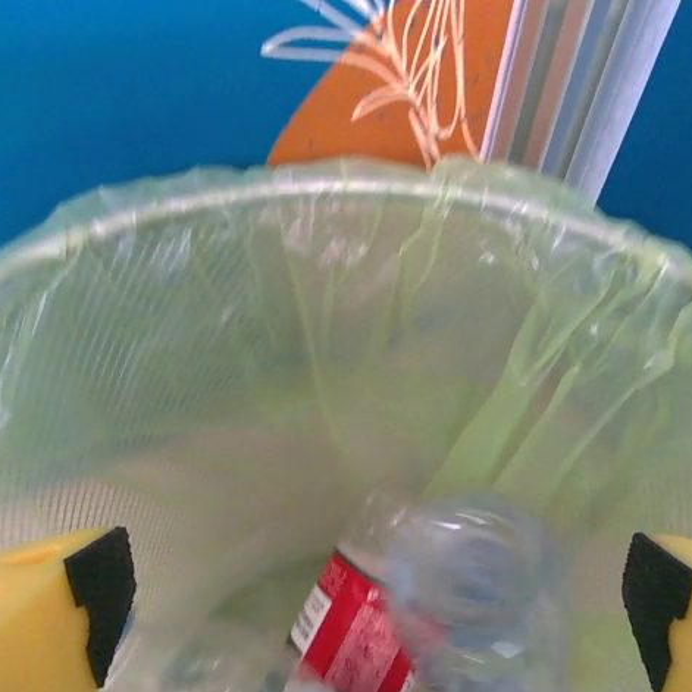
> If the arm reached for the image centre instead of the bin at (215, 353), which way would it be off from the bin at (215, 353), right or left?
right
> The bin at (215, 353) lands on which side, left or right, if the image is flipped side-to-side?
right
